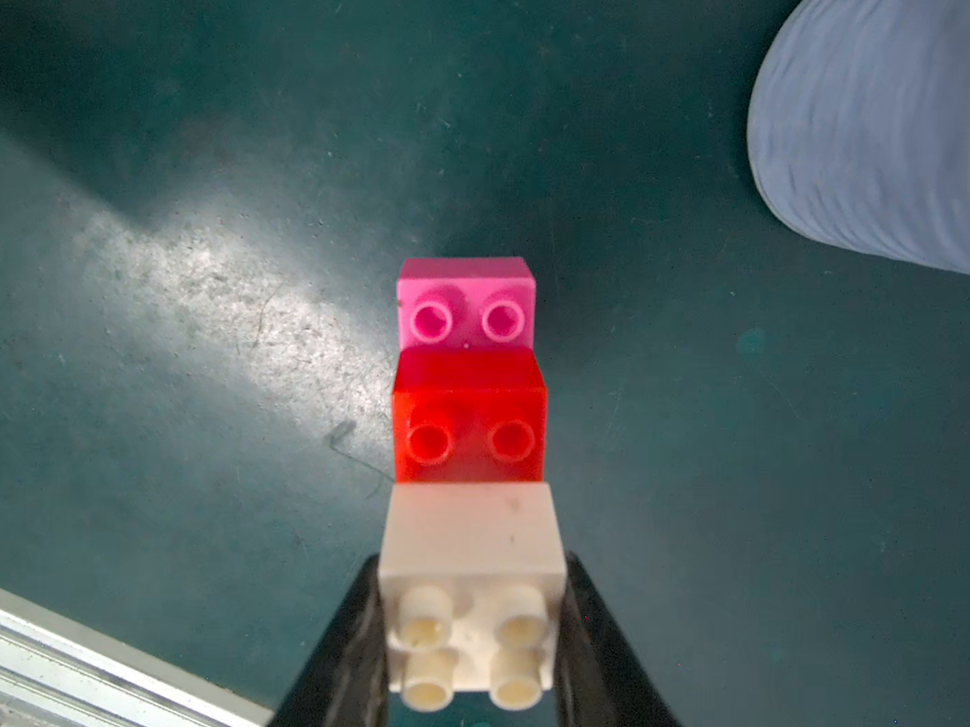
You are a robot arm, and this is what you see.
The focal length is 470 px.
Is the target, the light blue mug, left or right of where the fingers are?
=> right
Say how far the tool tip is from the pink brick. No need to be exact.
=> 2 in
